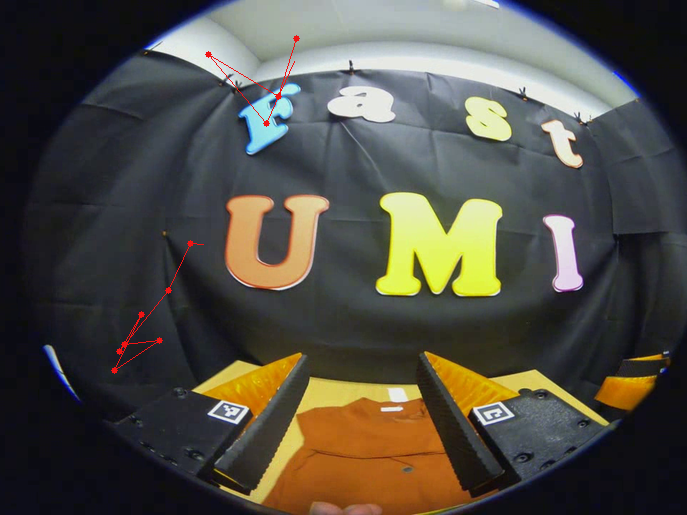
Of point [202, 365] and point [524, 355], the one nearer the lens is point [524, 355].
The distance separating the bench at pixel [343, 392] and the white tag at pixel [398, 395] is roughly 6.6 inches.
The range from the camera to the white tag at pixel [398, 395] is 21.9 inches.
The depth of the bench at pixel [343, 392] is 23.1 inches.
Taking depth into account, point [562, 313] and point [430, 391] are 30.4 inches apart.
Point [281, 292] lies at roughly 24.5 inches from the camera.
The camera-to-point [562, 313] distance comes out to 18.4 inches.
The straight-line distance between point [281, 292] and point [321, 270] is 5.4 inches.
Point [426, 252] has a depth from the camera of 22.1 inches.
